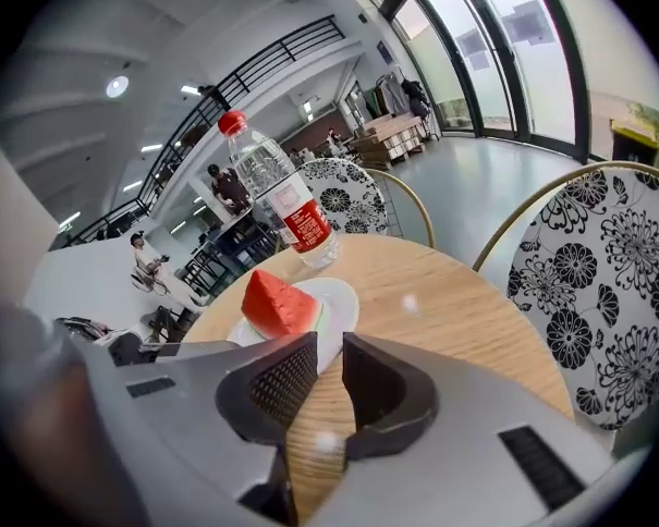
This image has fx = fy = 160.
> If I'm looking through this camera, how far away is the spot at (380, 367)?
0.071 metres
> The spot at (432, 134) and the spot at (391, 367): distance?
3.362 metres
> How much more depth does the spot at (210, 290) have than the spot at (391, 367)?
2.793 metres
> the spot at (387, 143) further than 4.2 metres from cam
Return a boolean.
false
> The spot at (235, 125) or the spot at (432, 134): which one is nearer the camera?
the spot at (235, 125)
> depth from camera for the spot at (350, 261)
0.207 metres
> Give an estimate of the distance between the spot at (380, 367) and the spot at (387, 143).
2.676 metres
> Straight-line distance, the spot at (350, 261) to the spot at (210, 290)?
3.600 metres
